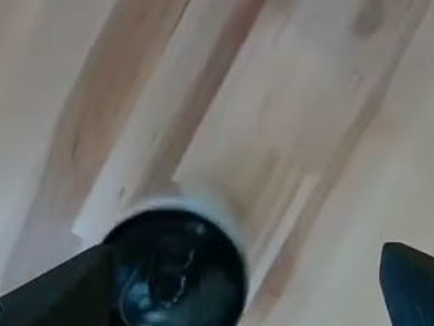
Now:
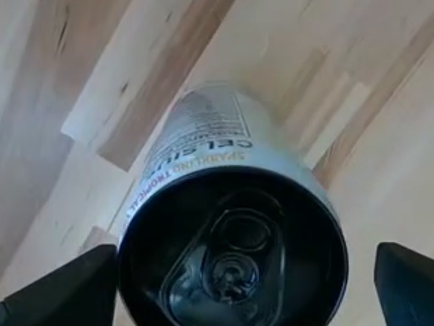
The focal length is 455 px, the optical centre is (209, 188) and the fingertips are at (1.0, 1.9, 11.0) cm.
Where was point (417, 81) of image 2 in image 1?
[354, 169]
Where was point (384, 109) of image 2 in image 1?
[331, 195]
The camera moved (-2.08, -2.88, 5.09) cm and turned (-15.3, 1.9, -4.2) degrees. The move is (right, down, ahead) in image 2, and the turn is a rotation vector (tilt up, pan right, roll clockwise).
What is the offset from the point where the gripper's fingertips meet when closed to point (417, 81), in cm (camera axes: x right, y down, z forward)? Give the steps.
In image 1: (354, 169)
Lens distortion: small
Corrected for the turn = (354, 169) rotated by (15.3, -1.9, 4.2) degrees = (349, 55)
Parallax in x = 349 - 417 = -68 px
Pixels from centre = 349 - 209 = 140 px
Depth = (focal length × move right - pixels from centre × move ahead) / parallax = (455 × (-2.08) - 140 × 5.09) / (-68) = (-946.4 - 712.6) / (-68) = -1659 / (-68) = 24.4 cm
Right of the camera ≈ 11.3 cm
Down from the camera ≈ -5.8 cm
From the fingertips = (right, down, depth) - fingertips = (11.3, -5.8, 24.4) - (1.0, 1.9, 11.0) = (10.3, -7.7, 13.4) cm
Would the fingertips close on that exact spot? no
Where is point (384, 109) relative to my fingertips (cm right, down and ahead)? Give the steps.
In image 1: (331, 195)
Lens distortion: small
Corrected for the turn = (331, 195) rotated by (15.3, -1.9, 4.2) degrees = (322, 80)
Parallax in x = 322 - 384 = -62 px
Pixels from centre = 322 - 209 = 113 px
Depth = (focal length × move right - pixels from centre × move ahead) / parallax = (455 × (-2.08) - 113 × 5.09) / (-62) = (-946.4 - 575.17) / (-62) = -1521.57 / (-62) = 24.5 cm
Right of the camera = (x - centre x) × depth / focal length = (384 - 209) × 24.5 / 455 = 9.4 cm
Down from the camera = (y - centre y) × depth / focal length = (109 - 188) × 24.5 / 455 = -4.3 cm
From the fingertips = (right, down, depth) - fingertips = (9.4, -4.3, 24.5) - (1.0, 1.9, 11.0) = (8.4, -6.2, 13.5) cm
Would the fingertips close on that exact spot? no
